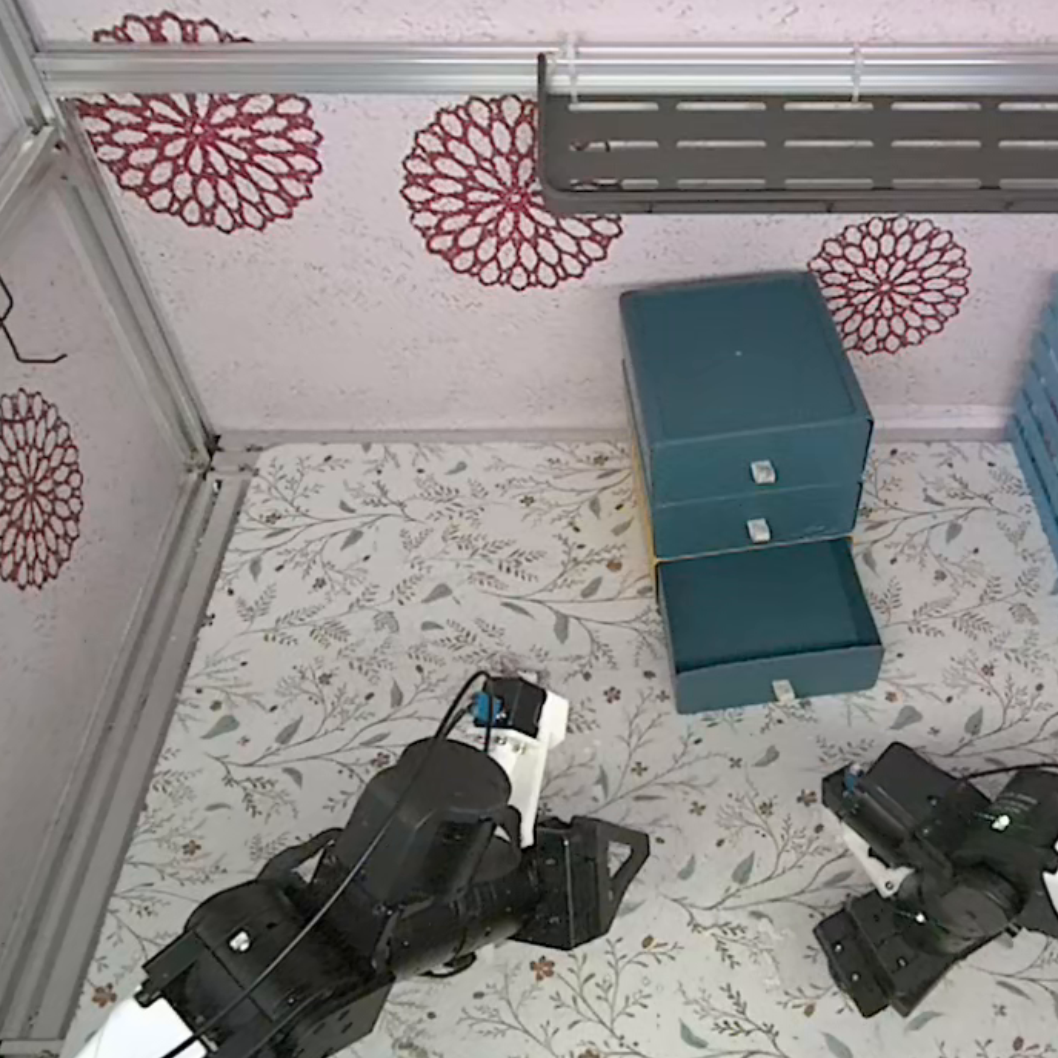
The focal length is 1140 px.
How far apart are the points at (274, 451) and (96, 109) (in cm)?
37.9
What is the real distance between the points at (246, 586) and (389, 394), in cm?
26.3
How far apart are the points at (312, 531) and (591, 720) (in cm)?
36.9
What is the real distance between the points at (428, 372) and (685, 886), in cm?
61.2
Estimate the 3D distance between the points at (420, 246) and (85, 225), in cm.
29.6
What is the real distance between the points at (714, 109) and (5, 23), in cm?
56.7
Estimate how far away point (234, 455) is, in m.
1.26
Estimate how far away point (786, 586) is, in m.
1.11
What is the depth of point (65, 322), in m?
1.04
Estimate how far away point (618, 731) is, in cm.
101.5
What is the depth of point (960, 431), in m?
1.28
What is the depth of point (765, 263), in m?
1.13
